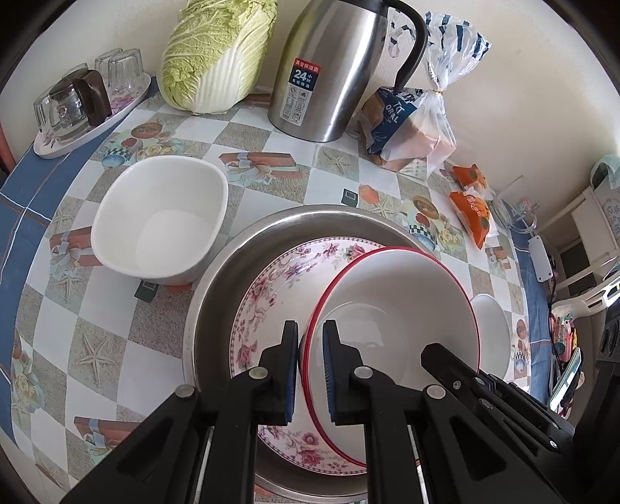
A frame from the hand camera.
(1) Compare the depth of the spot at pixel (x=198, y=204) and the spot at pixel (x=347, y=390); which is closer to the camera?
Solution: spot at pixel (x=347, y=390)
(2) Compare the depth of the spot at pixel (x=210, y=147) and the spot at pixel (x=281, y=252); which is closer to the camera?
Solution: spot at pixel (x=281, y=252)
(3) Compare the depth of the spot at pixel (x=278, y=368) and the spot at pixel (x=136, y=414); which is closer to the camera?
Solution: spot at pixel (x=278, y=368)
